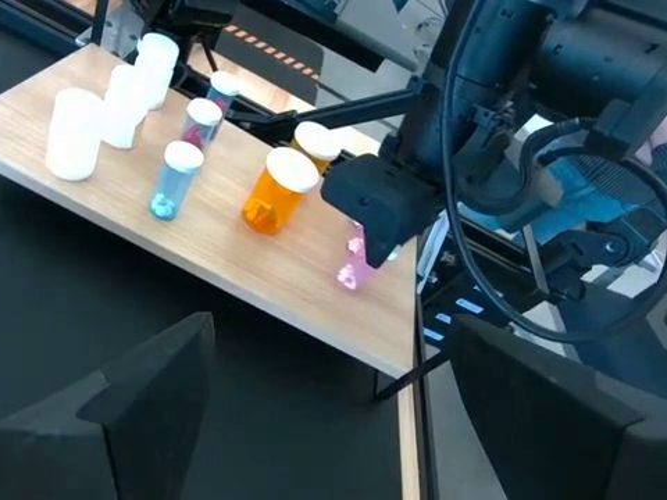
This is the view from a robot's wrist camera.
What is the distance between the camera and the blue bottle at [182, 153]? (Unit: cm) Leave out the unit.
31.9
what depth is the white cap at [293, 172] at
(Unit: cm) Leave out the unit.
36.4
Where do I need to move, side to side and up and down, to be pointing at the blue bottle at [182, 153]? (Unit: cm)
8.9 left, 1.4 up
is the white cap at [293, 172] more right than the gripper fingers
no
